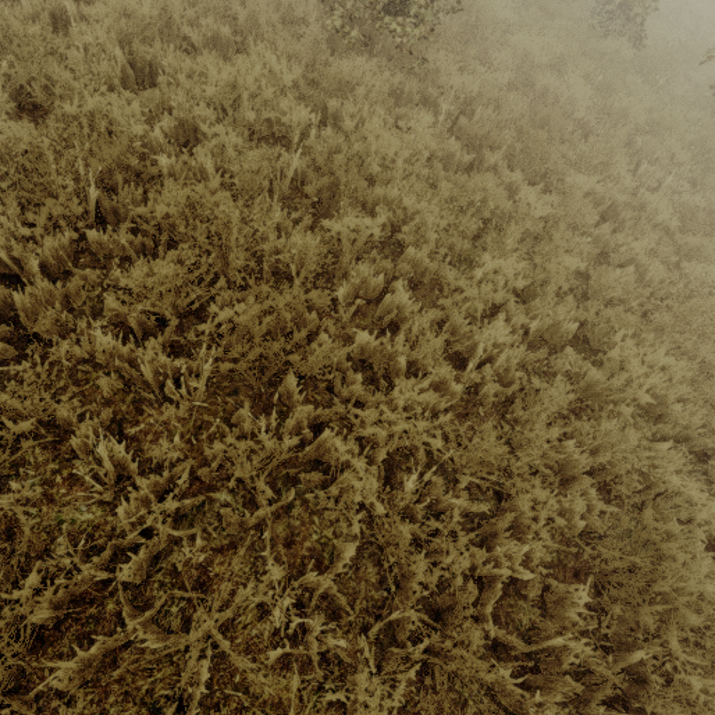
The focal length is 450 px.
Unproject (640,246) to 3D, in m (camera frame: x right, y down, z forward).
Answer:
(3.12, -1.22, 4.63)

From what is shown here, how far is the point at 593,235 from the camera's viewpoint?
4996 millimetres

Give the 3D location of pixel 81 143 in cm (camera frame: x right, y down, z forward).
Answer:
(-203, -159, 331)

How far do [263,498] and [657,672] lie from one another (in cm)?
262

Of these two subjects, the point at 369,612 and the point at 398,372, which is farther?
the point at 398,372

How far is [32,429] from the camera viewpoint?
2652 millimetres

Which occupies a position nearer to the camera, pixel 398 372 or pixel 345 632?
pixel 345 632

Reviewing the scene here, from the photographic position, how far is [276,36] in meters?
4.75

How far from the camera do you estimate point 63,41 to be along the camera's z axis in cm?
403

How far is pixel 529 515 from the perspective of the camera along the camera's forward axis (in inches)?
119

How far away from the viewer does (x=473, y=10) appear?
655cm

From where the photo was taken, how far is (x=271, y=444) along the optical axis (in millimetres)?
2606

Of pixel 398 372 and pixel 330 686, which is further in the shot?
pixel 398 372

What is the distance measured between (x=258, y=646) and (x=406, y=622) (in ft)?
2.65

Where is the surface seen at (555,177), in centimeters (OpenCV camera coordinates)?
(241, -219, 511)

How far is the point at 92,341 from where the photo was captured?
2.96 metres

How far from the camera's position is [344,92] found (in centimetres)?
463

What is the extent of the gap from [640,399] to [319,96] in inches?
169

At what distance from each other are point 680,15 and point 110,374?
1487 cm

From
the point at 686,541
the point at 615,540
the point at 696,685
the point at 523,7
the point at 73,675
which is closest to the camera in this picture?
the point at 73,675

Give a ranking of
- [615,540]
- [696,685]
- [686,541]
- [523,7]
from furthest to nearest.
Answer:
[523,7]
[615,540]
[686,541]
[696,685]

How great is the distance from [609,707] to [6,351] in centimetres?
430

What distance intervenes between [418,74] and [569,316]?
397 cm
